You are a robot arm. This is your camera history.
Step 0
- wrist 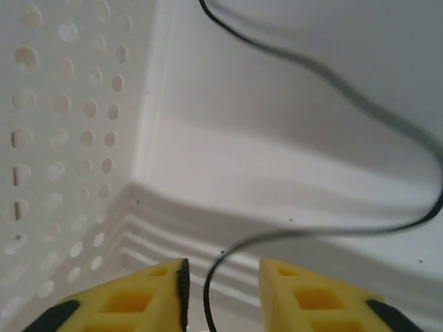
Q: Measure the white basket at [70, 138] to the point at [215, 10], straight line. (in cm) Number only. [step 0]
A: 9.7
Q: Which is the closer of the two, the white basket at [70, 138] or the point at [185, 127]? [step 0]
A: white basket at [70, 138]
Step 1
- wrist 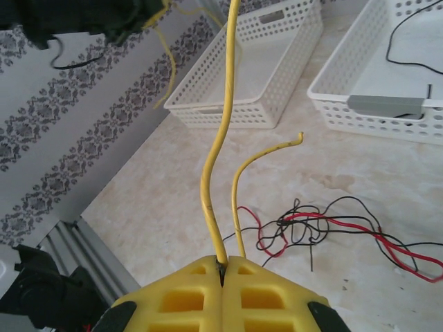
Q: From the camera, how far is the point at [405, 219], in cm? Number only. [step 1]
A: 29.9
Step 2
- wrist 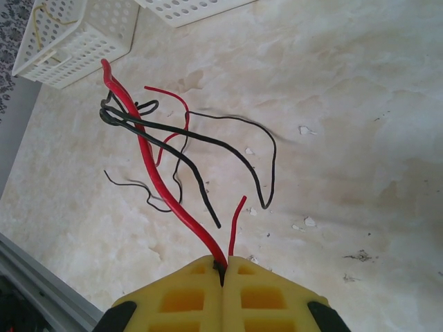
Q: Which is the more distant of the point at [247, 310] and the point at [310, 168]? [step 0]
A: point at [247, 310]
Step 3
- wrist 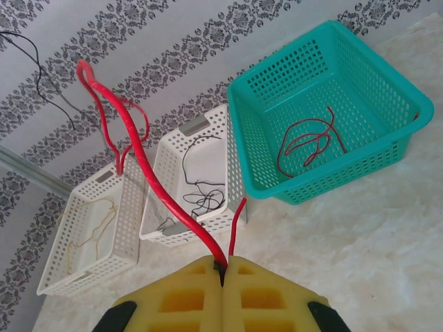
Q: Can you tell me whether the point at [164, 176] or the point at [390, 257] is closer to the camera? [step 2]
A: point at [390, 257]
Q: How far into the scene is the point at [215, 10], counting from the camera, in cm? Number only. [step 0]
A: 14.1
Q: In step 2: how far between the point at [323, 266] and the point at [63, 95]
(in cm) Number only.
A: 56.7
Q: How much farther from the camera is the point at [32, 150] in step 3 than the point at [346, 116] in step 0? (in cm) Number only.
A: 71.6
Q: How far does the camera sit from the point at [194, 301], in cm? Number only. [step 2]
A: 7.2
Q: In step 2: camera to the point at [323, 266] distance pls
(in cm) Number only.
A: 18.3
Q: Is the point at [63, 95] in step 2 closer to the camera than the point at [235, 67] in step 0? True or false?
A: false
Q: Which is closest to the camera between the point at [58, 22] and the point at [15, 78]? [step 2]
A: point at [58, 22]
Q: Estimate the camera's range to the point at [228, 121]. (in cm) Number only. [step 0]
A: 14.6
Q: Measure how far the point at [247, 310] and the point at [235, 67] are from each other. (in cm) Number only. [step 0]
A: 13.5
